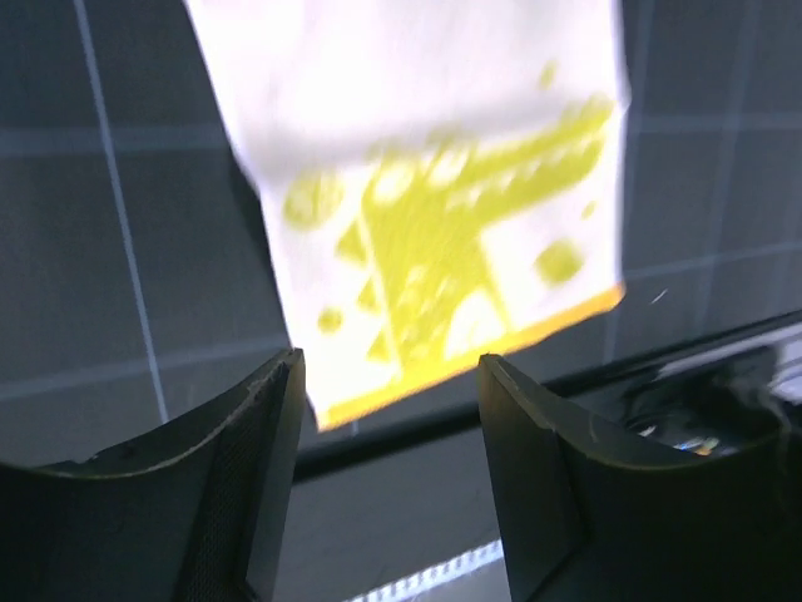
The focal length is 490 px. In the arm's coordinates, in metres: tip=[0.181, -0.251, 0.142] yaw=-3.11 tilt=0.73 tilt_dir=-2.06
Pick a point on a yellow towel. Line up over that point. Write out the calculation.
Yellow towel: pixel (427, 147)
Spot straight below the gripper: (293, 281)
Gap right in the image ~ 0.078 m
Gap up in the image ~ 0.070 m
Image right, in the arm's axes = (cos(yaw), sin(yaw)) = (cos(-3.11), sin(-3.11)) = (-1.000, -0.032)
Image up, in the arm's axes = (-sin(yaw), cos(yaw)) = (0.032, -1.000)
Move = gap right * image right + gap up * image up = 0.078 * (-1.000, -0.032) + 0.070 * (0.032, -1.000) = (-0.076, -0.072) m
Target = tip + move = (0.181, -0.251) + (-0.076, -0.072) = (0.105, -0.323) m
Length of the move = sqrt((-0.076)**2 + (-0.072)**2) = 0.105 m
Lined up before the move (within 0.02 m)? 0.105 >= 0.02, so no
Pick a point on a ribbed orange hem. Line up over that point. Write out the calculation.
Ribbed orange hem: pixel (424, 376)
Spot straight below the gripper: (293, 281)
Gap right in the image ~ 0.081 m
Gap up in the image ~ -0.070 m
Image right, in the arm's axes = (cos(yaw), sin(yaw)) = (cos(-3.11), sin(-3.11)) = (-1.000, -0.032)
Image up, in the arm's axes = (-sin(yaw), cos(yaw)) = (0.032, -1.000)
Move = gap right * image right + gap up * image up = 0.081 * (-1.000, -0.032) + (-0.070) * (0.032, -1.000) = (-0.083, 0.067) m
Target = tip + move = (0.181, -0.251) + (-0.083, 0.067) = (0.098, -0.184) m
Length of the move = sqrt((-0.083)**2 + 0.067**2) = 0.107 m
Lined up before the move (within 0.02 m)? 0.107 >= 0.02, so no
